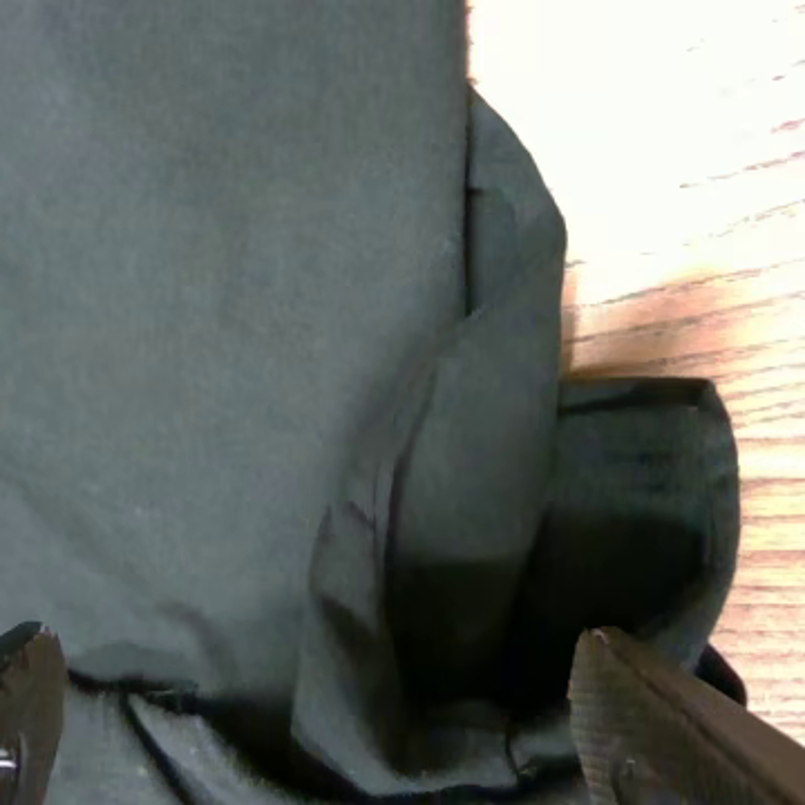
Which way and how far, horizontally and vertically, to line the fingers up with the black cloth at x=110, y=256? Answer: Left 6.1 centimeters, up 2.1 centimeters
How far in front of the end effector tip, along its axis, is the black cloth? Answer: ~14.0 centimeters
